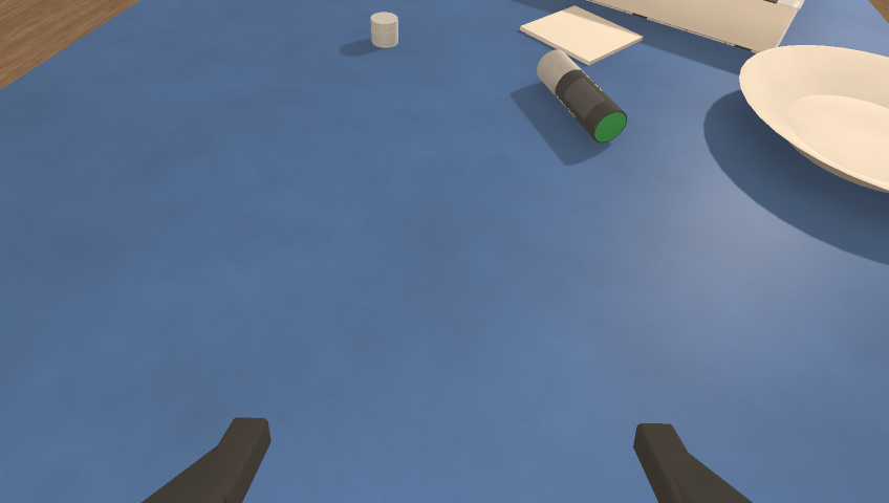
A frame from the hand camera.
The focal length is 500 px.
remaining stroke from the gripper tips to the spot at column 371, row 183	16 centimeters
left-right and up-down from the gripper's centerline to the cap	5 centimeters left; 9 centimeters up
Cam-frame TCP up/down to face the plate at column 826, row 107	Up
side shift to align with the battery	7 centimeters right
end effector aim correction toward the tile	9 centimeters right; 9 centimeters up
